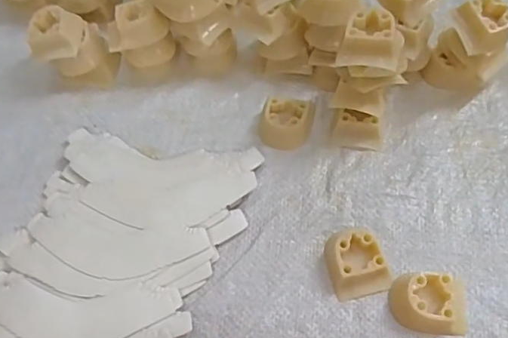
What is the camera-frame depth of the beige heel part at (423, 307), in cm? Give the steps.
Edges: (388, 303), (465, 303)
Real size parallel to the image plane ≈ 4.8 cm
Size in the image = 465 - 388 = 77 px
Focal length ≈ 490 px
Depth = focal length × real size / size in the image = 490 × 4.8 / 77 = 30.5 cm
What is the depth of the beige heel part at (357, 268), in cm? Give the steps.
Edges: (346, 228), (367, 295)
Real size parallel to the image plane ≈ 4.5 cm
Size in the image = √((367 - 346)² + (295 - 228)²) = 70 px
Depth = focal length × real size / size in the image = 490 × 4.5 / 70 = 31.5 cm
